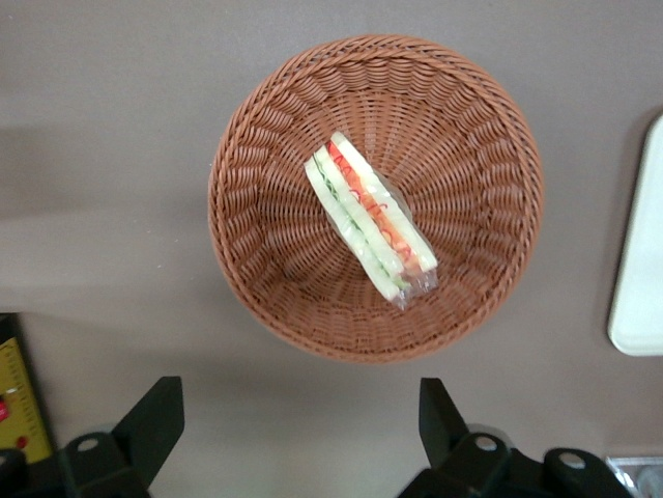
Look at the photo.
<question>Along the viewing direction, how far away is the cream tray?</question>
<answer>420 millimeters.</answer>
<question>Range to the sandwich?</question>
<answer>307 millimeters.</answer>
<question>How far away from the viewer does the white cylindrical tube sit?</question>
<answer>White cylindrical tube not found.</answer>
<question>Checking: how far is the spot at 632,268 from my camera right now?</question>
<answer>423 millimeters.</answer>
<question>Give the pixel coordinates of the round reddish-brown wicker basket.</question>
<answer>249,280</answer>
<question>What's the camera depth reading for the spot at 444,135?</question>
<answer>369 millimeters.</answer>
